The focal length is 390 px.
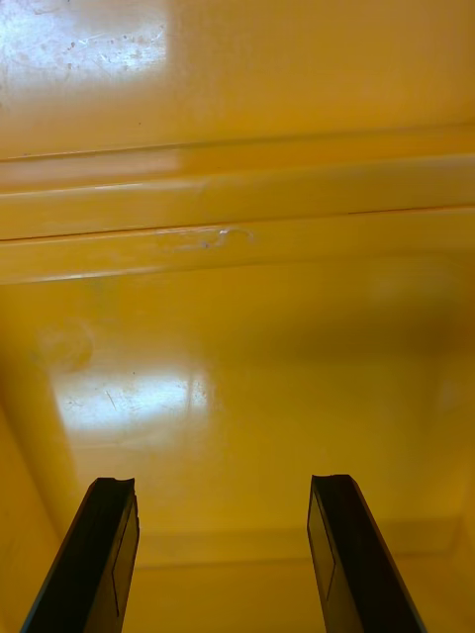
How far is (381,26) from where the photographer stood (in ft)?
0.496

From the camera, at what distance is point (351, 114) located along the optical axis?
0.542ft

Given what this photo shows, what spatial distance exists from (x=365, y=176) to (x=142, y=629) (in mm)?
326

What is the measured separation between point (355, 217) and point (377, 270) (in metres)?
0.086

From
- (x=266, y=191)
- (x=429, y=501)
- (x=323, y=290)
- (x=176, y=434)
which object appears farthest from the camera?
(x=429, y=501)

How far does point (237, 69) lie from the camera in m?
0.158

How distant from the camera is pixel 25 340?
0.215 m

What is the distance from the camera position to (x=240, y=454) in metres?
0.252

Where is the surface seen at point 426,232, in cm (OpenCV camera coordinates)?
(6.2, -2.3, 12.1)

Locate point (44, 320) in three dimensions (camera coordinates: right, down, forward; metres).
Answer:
(-0.099, 0.008, 0.209)

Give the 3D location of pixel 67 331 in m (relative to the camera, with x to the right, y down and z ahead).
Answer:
(-0.088, 0.014, 0.213)

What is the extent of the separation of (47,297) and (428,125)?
0.199m

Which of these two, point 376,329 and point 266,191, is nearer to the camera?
point 266,191

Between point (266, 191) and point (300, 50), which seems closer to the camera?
point (266, 191)

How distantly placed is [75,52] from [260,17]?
7.6 centimetres

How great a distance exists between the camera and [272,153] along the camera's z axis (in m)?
0.144

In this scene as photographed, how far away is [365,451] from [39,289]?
219 mm

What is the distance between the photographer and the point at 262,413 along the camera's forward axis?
23.7 cm

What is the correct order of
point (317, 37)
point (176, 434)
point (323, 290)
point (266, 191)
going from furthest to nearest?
point (176, 434) > point (323, 290) > point (317, 37) > point (266, 191)

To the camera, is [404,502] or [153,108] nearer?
[153,108]

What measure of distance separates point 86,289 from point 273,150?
11.6 centimetres

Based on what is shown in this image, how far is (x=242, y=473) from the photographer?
0.852 ft

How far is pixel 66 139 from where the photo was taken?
6.71 inches
